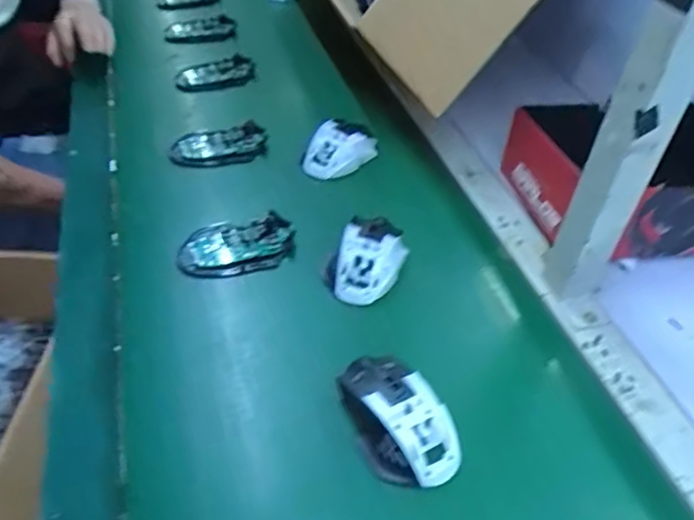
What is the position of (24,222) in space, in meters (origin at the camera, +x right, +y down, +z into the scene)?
(-0.534, -0.062, 0.957)

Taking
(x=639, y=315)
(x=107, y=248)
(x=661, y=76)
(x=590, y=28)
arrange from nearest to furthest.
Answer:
(x=661, y=76) → (x=639, y=315) → (x=107, y=248) → (x=590, y=28)

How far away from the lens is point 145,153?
78.0cm

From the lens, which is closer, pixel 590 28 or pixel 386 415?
pixel 386 415

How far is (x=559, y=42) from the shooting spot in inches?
33.69

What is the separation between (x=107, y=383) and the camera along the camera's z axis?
0.51 m

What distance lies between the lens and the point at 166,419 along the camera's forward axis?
0.48 m

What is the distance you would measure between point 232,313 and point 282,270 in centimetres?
7.8

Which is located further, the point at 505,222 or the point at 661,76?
the point at 505,222

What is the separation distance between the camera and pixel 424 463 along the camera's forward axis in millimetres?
439

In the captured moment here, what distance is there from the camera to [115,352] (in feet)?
1.71

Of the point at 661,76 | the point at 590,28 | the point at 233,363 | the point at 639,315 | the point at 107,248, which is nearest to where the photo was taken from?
the point at 661,76

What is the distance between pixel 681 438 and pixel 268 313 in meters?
0.37

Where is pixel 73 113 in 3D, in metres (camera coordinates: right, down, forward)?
(-0.494, -0.265, 1.044)

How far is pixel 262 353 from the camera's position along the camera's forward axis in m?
0.52

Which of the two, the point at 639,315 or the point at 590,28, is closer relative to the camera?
the point at 639,315

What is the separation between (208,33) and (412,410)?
0.85 m

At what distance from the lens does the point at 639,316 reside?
0.57m

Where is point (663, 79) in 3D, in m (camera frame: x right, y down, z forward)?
(0.224, -0.128, 0.409)

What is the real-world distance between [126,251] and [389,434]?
0.36 metres

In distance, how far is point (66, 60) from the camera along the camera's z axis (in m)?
1.02

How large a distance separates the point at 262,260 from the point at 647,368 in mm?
380

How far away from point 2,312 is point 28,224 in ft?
0.49
